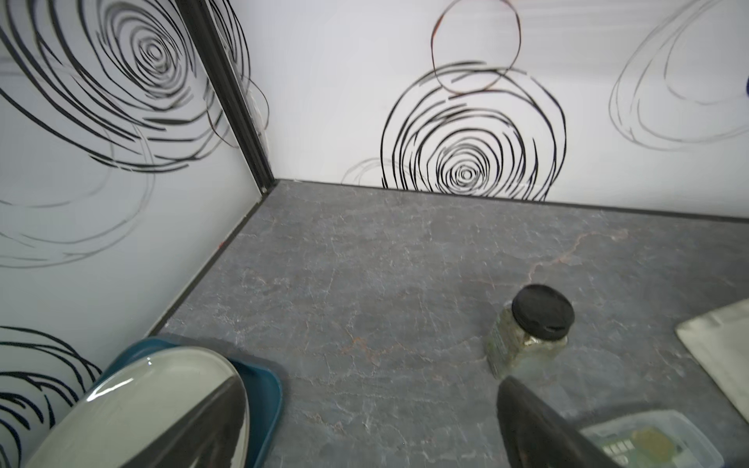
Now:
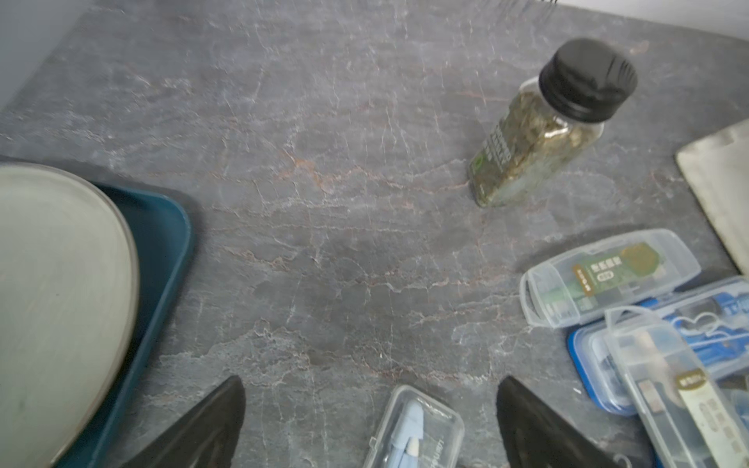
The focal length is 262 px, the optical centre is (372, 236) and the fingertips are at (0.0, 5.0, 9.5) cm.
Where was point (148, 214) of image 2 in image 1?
[255, 380]
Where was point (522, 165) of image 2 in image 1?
[516, 359]
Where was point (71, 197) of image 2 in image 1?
[214, 370]
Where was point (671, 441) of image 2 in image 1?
out of view
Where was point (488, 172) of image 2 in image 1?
[497, 356]
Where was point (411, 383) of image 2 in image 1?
out of view
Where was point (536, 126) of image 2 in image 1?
[518, 335]
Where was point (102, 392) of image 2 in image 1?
out of view
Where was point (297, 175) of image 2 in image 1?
[354, 350]
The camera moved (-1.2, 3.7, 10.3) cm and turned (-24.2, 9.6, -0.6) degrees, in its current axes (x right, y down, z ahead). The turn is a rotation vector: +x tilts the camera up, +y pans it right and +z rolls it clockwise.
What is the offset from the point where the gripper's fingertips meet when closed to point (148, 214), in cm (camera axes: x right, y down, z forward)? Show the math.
Same point in image 1: (255, 380)
Lens distortion: small
With the camera's turn undone = (255, 380) rotated by (24.2, -9.6, 0.6) degrees = (216, 262)
Shift in x = 216 − 148 = 68 px
Pixels from centre = 216 − 372 = -156 px
Depth = (focal length × move right − pixels from centre × move ahead) / shift = (262 × (-1.2) − (-156) × 10.3) / 68 = (-314.4 − (-1606.8)) / 68 = 1292.4 / 68 = 19.0 cm
Right of the camera = (x − centre x) × depth / focal length = (148 − 372) × 19.0 / 262 = -16.2 cm
Down from the camera = (y − centre y) × depth / focal length = (214 − 236) × 19.0 / 262 = -1.6 cm
Offset = (right, down, depth) − fingertips = (-16.2, -1.6, 19.0) − (0.0, 5.0, 9.5) = (-16.2, -6.6, 9.5) cm
Between the fingers? no
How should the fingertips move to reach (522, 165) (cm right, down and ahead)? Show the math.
Same point in image 1: (516, 359)
Lens distortion: small, but non-square pixels can throw off triangulation
Depth ≈ 16.8 cm
Right of the camera ≈ 9.6 cm
Down from the camera ≈ -4.3 cm
Offset = (right, down, depth) − fingertips = (9.6, -4.3, 16.8) − (0.0, 5.0, 9.5) = (9.6, -9.3, 7.3) cm
Between the fingers? no
